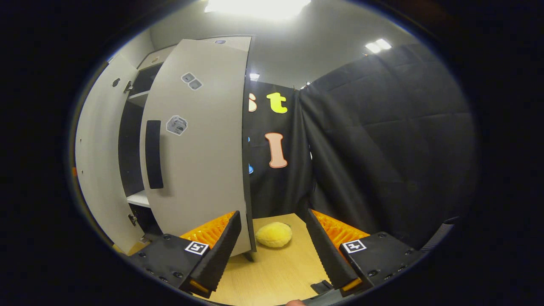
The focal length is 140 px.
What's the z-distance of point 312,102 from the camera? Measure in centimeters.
About 104.2 centimeters.
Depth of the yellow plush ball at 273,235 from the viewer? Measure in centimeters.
About 61.1 centimeters.
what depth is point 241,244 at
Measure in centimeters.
About 38.9 centimeters.
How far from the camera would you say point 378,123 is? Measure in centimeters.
About 54.4 centimeters.
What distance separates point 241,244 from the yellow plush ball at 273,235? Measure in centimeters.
About 27.6 centimeters.
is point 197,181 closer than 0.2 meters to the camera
No.
